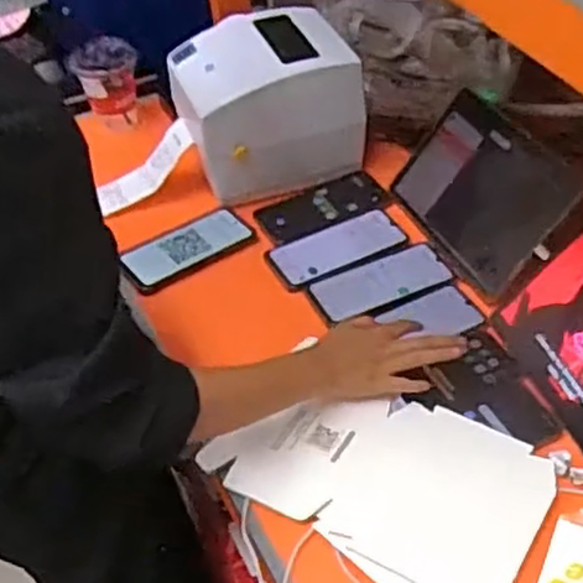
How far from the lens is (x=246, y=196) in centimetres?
118.9

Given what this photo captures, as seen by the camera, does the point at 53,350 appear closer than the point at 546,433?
Yes

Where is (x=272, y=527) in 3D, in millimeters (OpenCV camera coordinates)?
(-18, 223, 770)

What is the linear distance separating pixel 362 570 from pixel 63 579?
1.387ft

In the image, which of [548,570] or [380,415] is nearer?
[548,570]

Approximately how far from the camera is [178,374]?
68.7cm

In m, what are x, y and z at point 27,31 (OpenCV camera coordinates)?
(-0.439, -0.433, 1.504)

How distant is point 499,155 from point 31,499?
2.226 feet

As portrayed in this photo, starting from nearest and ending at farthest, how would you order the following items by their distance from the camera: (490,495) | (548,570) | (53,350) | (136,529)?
(548,570)
(53,350)
(490,495)
(136,529)

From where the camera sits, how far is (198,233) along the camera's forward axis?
3.728ft

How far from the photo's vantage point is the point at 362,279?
3.373ft

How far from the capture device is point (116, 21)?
54.14 inches

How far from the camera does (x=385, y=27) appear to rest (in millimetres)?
1310

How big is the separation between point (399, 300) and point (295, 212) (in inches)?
9.28

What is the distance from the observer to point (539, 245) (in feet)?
3.10

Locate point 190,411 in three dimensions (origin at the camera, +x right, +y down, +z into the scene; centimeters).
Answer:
(-8.4, 10.0, 69.6)

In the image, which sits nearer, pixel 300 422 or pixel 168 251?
pixel 300 422

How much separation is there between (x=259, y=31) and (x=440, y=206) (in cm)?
33.4

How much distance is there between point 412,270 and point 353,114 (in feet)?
0.82

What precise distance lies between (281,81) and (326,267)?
0.798 feet

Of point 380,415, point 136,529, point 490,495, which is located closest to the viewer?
point 490,495

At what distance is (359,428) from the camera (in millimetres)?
838

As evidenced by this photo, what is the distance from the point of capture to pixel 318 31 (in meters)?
1.14
